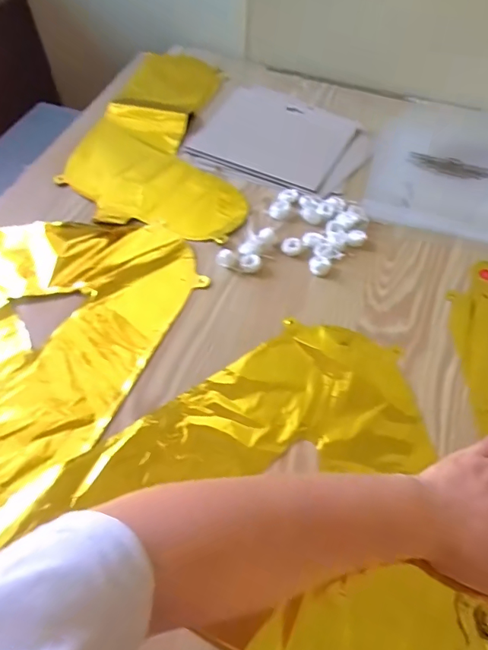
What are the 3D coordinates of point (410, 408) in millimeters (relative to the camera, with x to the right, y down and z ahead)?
(151, 76, 415)

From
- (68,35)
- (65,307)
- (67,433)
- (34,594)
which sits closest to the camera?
(34,594)

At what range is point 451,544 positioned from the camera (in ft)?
1.010

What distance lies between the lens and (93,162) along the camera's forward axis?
2.031ft

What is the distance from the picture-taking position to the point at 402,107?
0.707m

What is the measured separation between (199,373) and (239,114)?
44.2 cm

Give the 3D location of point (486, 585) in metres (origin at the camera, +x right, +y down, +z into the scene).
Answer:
(0.163, 0.176, 0.308)

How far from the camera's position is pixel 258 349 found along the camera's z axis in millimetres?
451

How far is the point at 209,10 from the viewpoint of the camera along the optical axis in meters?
1.303

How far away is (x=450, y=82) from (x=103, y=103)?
0.524 metres

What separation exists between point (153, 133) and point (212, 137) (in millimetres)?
85

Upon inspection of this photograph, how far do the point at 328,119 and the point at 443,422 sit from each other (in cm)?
48.4

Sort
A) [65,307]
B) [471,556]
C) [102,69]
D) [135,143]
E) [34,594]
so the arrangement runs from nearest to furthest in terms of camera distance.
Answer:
[34,594] → [471,556] → [65,307] → [135,143] → [102,69]

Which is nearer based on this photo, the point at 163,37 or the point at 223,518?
the point at 223,518

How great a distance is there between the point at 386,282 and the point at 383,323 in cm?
5.8

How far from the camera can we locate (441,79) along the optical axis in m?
0.685

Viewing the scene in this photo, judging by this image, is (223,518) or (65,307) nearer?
(223,518)

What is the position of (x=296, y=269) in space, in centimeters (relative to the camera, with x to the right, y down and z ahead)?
(5.9, -6.3, 51.5)

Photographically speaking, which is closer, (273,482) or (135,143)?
(273,482)

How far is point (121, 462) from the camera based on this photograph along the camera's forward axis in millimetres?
378

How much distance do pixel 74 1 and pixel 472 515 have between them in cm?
125.5

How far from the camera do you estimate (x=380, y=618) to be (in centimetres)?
31.5

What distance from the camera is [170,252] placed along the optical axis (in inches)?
20.64
